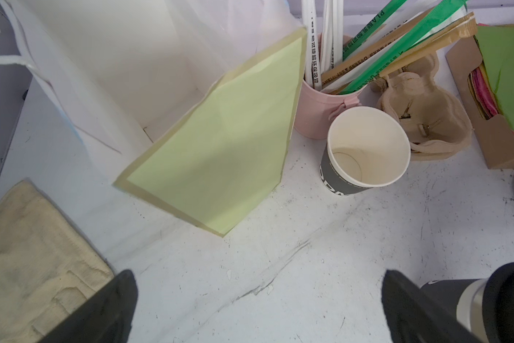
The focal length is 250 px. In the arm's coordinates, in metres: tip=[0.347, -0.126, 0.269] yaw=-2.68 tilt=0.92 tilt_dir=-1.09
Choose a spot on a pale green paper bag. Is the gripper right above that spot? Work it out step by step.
Pale green paper bag: at (209, 170)
Spot straight below the gripper: (262, 278)
Gap right in the image: about -0.032 m
Gap up in the image: about 0.059 m
Image right, in the arm's axes = (cos(yaw), sin(yaw)) = (cos(-2.68), sin(-2.68)) = (-0.895, -0.445)
Image up, in the arm's axes = (-sin(yaw), cos(yaw)) = (0.445, -0.895)
Move = gap right * image right + gap up * image up = -0.032 * (-0.895, -0.445) + 0.059 * (0.445, -0.895) = (0.055, -0.039) m
New position = tip + move = (0.347, -0.126) + (0.055, -0.039) = (0.402, -0.165) m
Length of the move = sqrt(0.055^2 + (-0.039)^2) = 0.067 m
Lined up (within 0.02 m)? 0.067 >= 0.02, so no
